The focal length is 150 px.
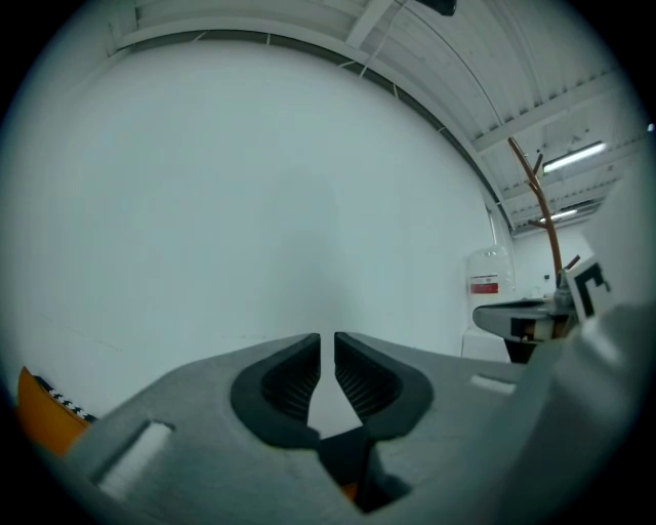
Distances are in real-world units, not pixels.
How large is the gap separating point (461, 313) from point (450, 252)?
354mm

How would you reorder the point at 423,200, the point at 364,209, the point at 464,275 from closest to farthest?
the point at 364,209, the point at 423,200, the point at 464,275

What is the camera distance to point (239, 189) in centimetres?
34.5

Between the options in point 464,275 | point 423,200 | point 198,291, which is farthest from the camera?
point 464,275

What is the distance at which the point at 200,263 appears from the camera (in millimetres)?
286

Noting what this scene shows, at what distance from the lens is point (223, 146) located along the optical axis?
1.114ft

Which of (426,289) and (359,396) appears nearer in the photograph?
(359,396)

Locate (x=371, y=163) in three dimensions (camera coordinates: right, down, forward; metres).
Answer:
(0.176, -0.389, 0.559)

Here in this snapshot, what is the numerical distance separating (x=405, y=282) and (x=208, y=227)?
613mm

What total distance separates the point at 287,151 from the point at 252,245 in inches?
12.55

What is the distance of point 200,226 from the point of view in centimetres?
29.6

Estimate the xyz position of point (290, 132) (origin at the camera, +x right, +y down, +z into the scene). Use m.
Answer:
(-0.128, -0.432, 0.434)

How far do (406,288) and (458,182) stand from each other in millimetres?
1232

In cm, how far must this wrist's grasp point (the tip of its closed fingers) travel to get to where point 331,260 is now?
30.8

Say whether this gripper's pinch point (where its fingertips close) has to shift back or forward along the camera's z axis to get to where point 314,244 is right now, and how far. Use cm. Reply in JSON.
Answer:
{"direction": "forward", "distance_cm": 29.2}

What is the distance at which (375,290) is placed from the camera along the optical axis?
457 mm

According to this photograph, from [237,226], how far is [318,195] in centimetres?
23.8

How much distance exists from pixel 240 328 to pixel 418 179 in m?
0.962

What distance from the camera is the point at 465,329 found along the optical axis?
0.698 m

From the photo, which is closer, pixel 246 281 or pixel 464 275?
pixel 246 281

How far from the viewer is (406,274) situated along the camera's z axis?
0.525 meters

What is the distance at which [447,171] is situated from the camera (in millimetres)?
931

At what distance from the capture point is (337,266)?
41.9 cm

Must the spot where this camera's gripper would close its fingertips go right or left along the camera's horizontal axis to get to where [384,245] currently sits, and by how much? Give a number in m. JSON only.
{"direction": "right", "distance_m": 0.183}

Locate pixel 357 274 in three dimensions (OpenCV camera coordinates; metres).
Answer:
(0.083, 0.043, 0.439)

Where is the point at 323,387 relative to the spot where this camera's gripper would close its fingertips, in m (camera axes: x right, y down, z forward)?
(-0.021, 0.287, 0.233)

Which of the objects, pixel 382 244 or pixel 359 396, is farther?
pixel 382 244
